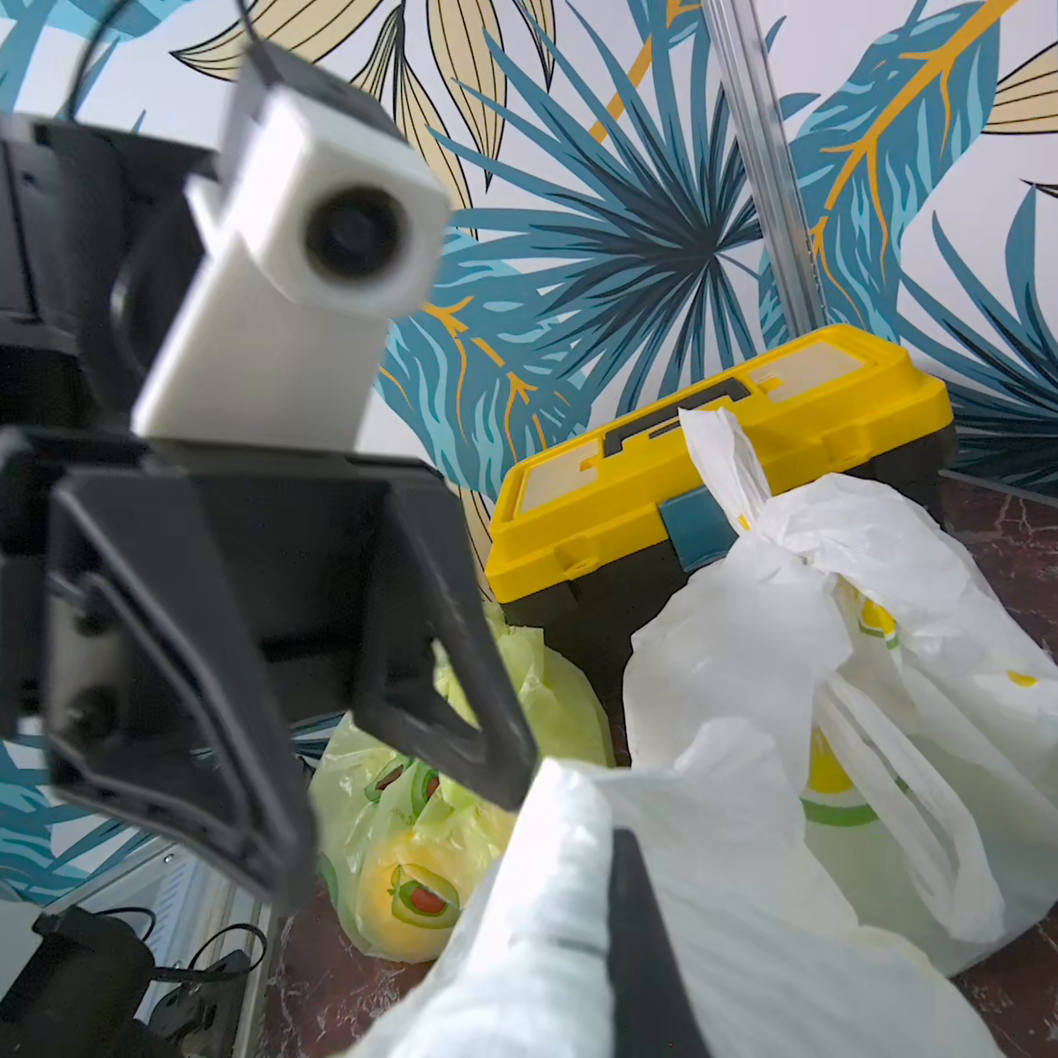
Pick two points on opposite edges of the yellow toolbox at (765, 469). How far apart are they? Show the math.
Actual span ≈ 34.2 cm
Edges: (515, 624), (922, 373)
Span in the image = √((922 - 515)² + (624 - 373)²) = 478 px
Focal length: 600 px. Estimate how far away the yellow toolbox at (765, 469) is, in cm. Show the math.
Depth = focal length × actual span / span in the image = 600 × 34.2 / 478 = 42.9 cm
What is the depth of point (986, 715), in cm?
26.7
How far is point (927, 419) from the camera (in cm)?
40.6
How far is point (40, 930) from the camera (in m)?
0.32
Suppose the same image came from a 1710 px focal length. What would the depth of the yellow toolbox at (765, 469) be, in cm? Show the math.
Depth = focal length × actual span / span in the image = 1710 × 34.2 / 478 = 122.3 cm
